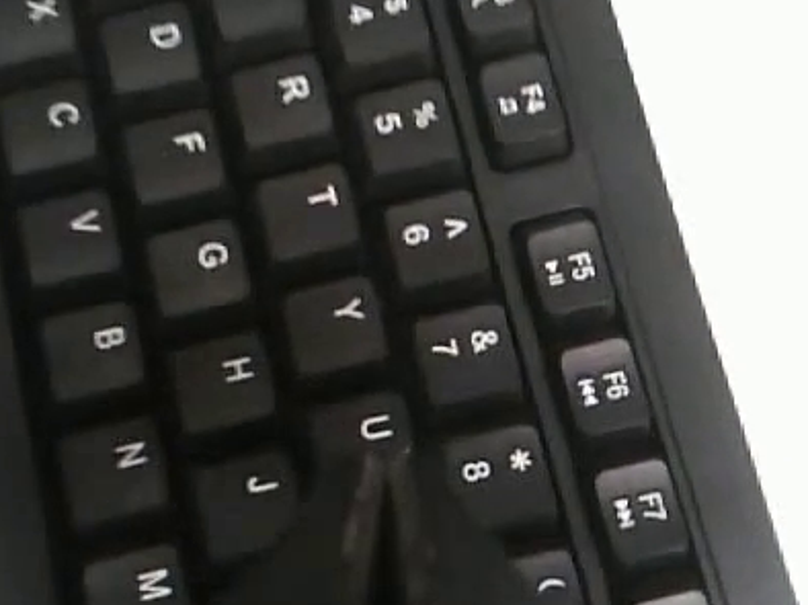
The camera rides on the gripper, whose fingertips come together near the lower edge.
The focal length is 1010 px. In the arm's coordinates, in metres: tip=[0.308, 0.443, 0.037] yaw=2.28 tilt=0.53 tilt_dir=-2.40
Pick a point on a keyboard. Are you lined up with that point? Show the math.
Keyboard: pixel (212, 169)
Where the gripper would land: (381, 559)
Error right in the image ~ -0.029 m
Error up in the image ~ 0.060 m
Image right, in the arm's axes = (cos(yaw), sin(yaw)) = (cos(2.28), sin(2.28)) = (-0.651, 0.759)
Image up, in the arm's axes = (-sin(yaw), cos(yaw)) = (-0.759, -0.651)
Move = error right * image right + error up * image up = -0.029 * (-0.651, 0.759) + 0.060 * (-0.759, -0.651) = (-0.027, -0.061) m
Target = tip + move = (0.308, 0.443) + (-0.027, -0.061) = (0.281, 0.382) m
Distance to move = sqrt((-0.027)**2 + (-0.061)**2) = 0.067 m
Lined up (within 0.02 m)? 0.067 >= 0.02, so no
